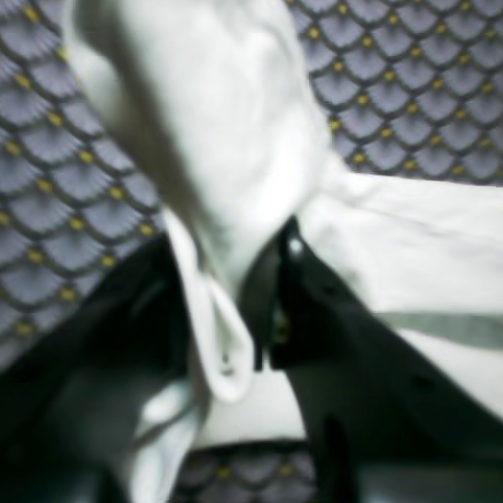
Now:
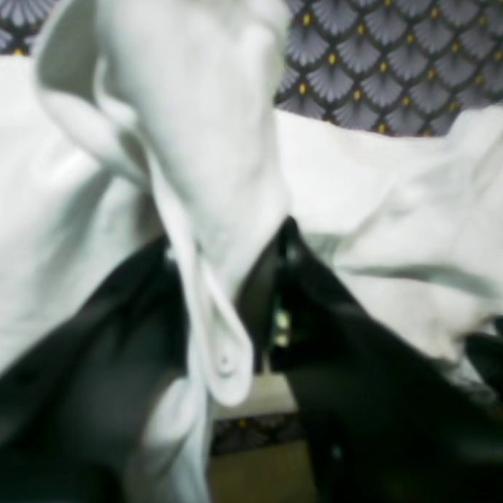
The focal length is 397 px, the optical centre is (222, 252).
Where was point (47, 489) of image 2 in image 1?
on the gripper
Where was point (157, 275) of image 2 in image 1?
on the gripper
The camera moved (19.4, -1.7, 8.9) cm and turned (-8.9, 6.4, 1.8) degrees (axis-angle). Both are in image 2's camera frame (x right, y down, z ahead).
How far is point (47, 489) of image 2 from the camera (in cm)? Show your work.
In image 1: it moves with the camera, so can't triangulate
Depth ≈ 4.0 cm
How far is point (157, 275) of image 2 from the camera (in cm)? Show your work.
In image 1: it moves with the camera, so can't triangulate
Depth ≈ 9.0 cm
